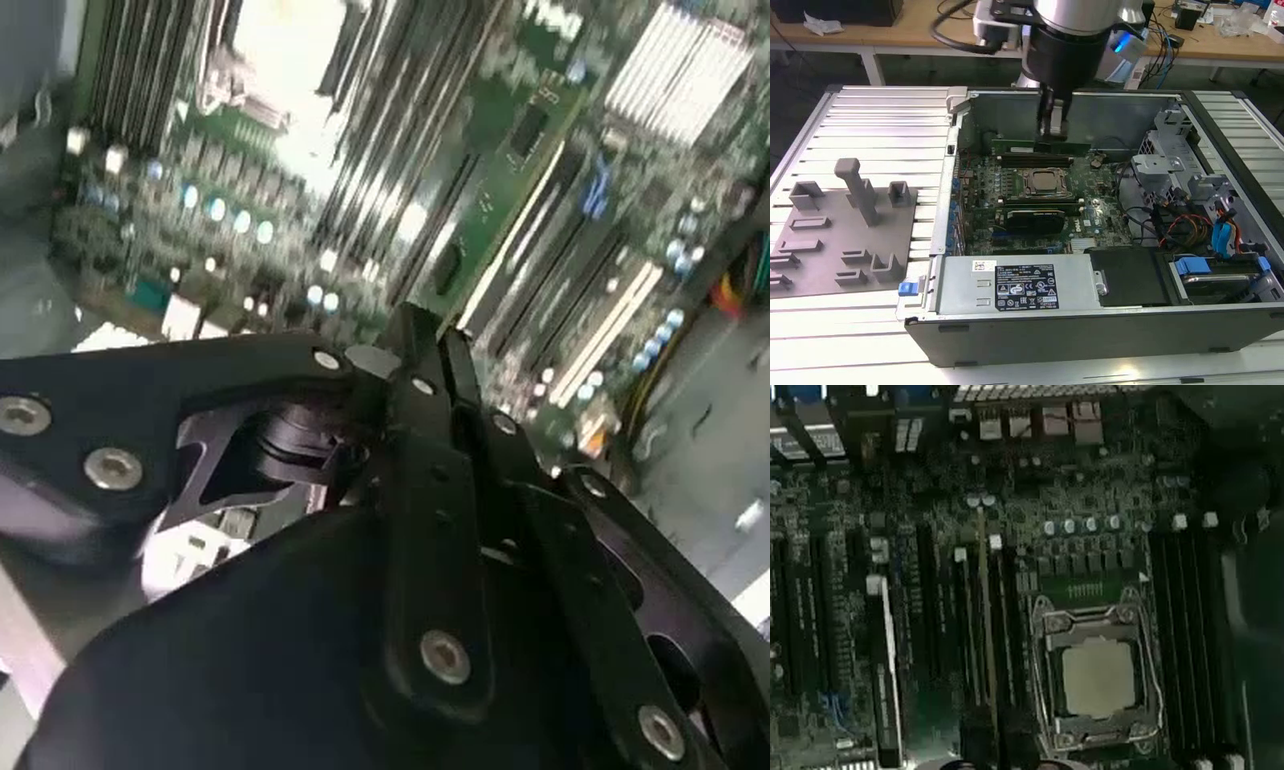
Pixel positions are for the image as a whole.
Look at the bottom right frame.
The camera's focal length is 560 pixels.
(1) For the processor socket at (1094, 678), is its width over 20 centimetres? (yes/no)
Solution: no
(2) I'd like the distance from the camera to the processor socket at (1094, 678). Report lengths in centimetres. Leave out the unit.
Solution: 33.3
